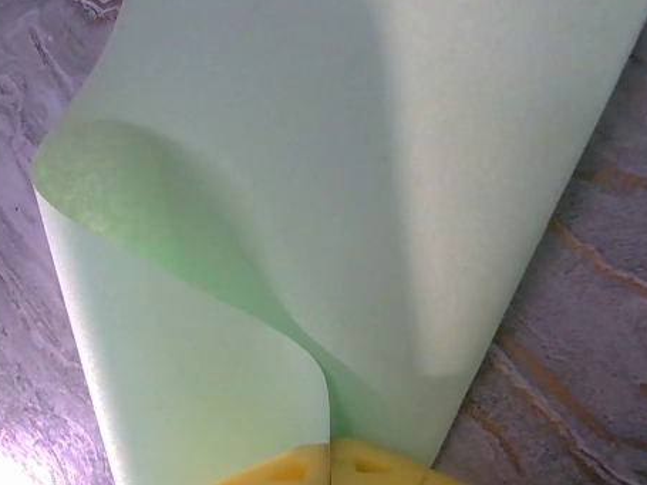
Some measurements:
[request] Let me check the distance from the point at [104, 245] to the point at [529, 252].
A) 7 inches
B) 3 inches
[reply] B
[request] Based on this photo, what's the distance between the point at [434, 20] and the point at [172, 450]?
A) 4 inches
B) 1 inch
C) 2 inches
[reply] A
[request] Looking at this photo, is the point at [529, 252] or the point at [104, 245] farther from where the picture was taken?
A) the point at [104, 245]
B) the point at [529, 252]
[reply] A
